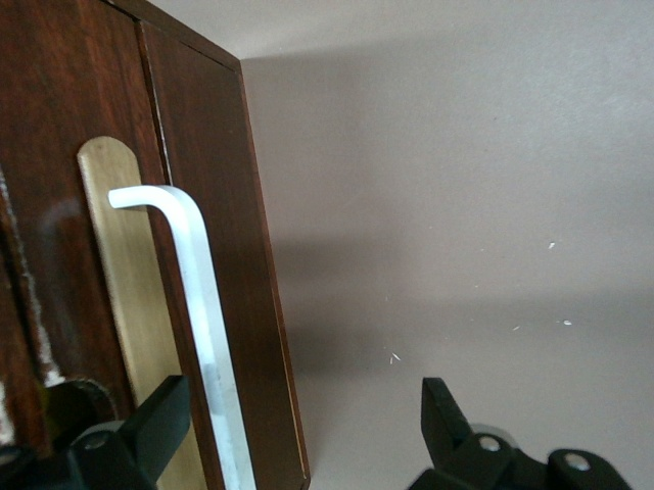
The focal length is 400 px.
Q: I'm trying to tell which is farther from the camera, pixel (138, 162) or pixel (495, 323).
A: pixel (495, 323)
Q: Which is farther out, pixel (292, 311) or pixel (147, 279)?
A: pixel (292, 311)
Q: What's the depth of pixel (268, 386) in this frame?
A: about 11.0in
